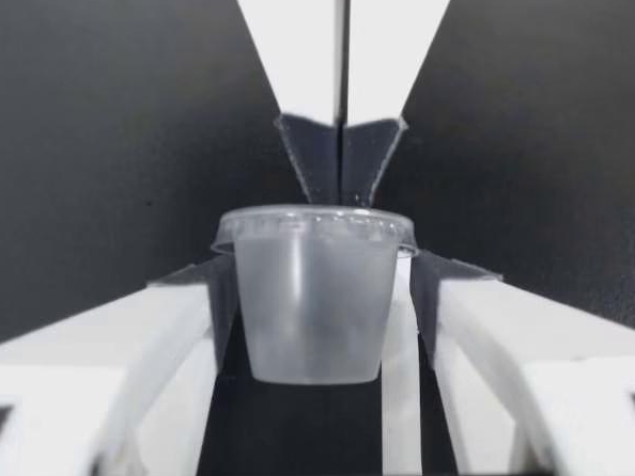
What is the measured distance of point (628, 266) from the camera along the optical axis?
0.15 metres

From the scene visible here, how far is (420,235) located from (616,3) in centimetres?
8.8

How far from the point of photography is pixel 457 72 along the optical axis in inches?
6.75

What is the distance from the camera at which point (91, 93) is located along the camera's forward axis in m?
0.17

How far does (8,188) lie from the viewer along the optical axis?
163 mm

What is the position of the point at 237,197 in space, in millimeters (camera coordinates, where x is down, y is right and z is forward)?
(-9, -19, 161)

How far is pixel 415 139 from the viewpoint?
0.16 m

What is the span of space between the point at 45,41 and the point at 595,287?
0.15m

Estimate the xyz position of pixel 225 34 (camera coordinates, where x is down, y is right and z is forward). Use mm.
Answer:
(-54, -25, 182)

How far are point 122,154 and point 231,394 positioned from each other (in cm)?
6.5

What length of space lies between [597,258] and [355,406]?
0.06 meters

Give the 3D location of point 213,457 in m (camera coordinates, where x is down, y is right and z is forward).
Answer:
(0.044, -0.021, 0.138)

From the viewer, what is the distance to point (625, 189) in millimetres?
156

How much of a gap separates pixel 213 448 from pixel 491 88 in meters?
0.11

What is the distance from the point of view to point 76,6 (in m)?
0.19

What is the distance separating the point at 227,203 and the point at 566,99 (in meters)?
0.09

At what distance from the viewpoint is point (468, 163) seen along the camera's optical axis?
160 mm

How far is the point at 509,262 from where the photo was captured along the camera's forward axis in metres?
0.15
